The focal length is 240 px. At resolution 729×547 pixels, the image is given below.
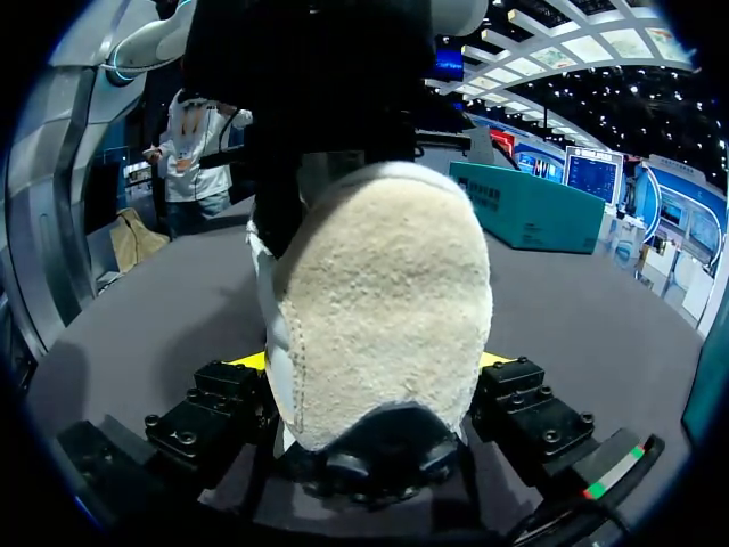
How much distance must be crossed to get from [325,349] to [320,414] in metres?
0.02

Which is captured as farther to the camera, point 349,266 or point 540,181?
point 540,181

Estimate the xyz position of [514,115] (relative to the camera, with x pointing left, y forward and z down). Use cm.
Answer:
(-412.4, 503.6, -418.5)

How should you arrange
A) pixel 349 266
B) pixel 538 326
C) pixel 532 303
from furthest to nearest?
pixel 532 303
pixel 538 326
pixel 349 266

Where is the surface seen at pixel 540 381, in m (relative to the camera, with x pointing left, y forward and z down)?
(-0.060, 0.062, 0.042)

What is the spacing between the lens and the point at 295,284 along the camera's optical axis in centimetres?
5.7

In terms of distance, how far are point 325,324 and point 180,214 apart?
1415 millimetres

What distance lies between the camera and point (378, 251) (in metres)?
0.05

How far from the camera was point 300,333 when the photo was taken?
5.5 centimetres

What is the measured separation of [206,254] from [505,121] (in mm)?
7447

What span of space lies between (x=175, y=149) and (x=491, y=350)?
56.72 inches

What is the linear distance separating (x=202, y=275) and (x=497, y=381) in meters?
0.30

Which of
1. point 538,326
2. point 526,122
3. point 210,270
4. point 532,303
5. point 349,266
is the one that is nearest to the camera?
point 349,266

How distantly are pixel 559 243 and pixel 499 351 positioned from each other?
0.39 metres

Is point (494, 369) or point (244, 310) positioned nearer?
point (494, 369)

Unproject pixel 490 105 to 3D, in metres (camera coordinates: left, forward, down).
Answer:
(-3.359, 5.065, -4.369)

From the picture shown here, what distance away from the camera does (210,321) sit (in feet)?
0.55

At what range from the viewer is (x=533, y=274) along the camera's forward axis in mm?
294

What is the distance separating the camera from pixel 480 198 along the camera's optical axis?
498 mm

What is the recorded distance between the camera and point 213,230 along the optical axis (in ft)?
1.25

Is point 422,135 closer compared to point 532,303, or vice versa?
point 422,135

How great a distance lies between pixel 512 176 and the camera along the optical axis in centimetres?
37.1

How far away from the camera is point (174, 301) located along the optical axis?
0.18 m
